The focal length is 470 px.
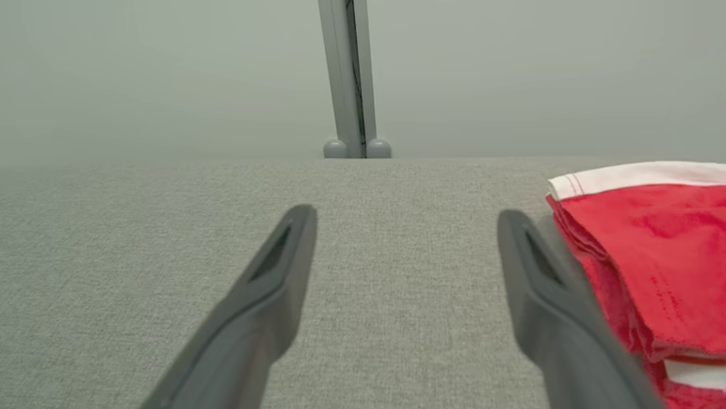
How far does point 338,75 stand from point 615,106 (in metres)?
0.41

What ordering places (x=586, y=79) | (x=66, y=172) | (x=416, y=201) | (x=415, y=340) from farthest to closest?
(x=586, y=79)
(x=66, y=172)
(x=416, y=201)
(x=415, y=340)

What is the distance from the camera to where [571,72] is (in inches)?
24.43

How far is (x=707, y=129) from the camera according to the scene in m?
0.62

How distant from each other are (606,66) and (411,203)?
1.415 ft

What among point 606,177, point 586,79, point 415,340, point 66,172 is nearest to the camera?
point 415,340

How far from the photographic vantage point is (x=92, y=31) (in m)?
0.72

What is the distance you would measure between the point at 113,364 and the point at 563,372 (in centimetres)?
25.3

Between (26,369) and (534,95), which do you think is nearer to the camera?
(26,369)

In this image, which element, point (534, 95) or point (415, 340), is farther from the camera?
point (534, 95)

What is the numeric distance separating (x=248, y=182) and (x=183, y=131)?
1.392 ft

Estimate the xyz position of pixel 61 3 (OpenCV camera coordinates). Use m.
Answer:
(-0.438, -0.294, 0.706)

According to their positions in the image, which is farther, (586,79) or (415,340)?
(586,79)

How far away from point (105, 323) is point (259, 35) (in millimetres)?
502

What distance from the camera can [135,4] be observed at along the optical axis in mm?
685

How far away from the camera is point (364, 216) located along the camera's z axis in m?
0.35

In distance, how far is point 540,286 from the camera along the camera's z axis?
82mm

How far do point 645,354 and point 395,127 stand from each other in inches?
22.06

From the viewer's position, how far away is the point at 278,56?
68.9 cm

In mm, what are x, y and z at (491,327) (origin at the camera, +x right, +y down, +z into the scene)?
(70, 67, 248)

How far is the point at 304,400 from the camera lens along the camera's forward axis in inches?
8.90

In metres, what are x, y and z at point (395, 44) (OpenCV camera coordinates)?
(0.047, -0.225, 0.647)

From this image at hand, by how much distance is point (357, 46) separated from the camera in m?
0.68
